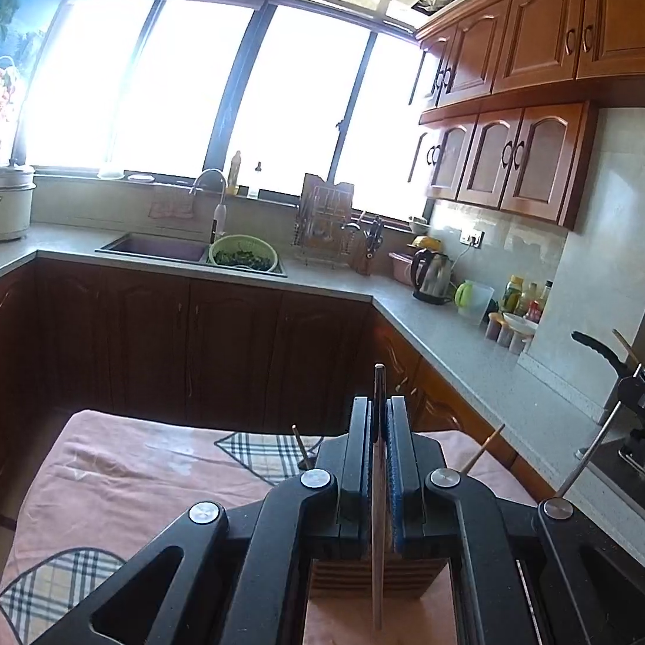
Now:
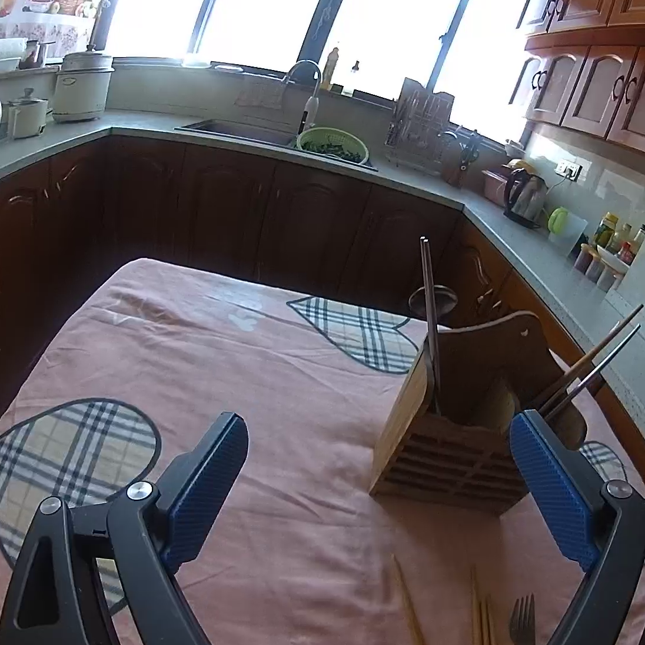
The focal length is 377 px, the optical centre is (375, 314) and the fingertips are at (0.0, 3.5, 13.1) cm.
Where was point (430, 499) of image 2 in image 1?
[355, 595]
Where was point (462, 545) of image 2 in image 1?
[388, 626]
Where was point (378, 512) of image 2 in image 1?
[314, 611]
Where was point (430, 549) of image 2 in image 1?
[361, 632]
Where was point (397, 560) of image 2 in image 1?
[335, 643]
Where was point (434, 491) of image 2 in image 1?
[357, 589]
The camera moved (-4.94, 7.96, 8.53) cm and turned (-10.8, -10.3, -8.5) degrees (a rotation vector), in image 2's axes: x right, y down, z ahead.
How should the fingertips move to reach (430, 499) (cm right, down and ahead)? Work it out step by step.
Match in image 1: (355, 595)
Lens distortion: too large to triangulate
Estimated depth ≈ 31.3 cm
Right of the camera ≈ 5.0 cm
Down from the camera ≈ 17.0 cm
Offset = (right, down, depth) − fingertips = (5.0, 17.0, 31.3) − (0.0, 3.5, 13.1) = (5.0, 13.5, 18.2) cm
Is that point where the fingertips would close? no
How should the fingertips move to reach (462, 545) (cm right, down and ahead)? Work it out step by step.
Match in image 1: (388, 626)
Lens distortion: too large to triangulate
Estimated depth ≈ 28.1 cm
Right of the camera ≈ 7.6 cm
Down from the camera ≈ 20.5 cm
Offset = (right, down, depth) − fingertips = (7.6, 20.5, 28.1) − (0.0, 3.5, 13.1) = (7.6, 17.0, 15.0) cm
Is that point where the fingertips would close? no
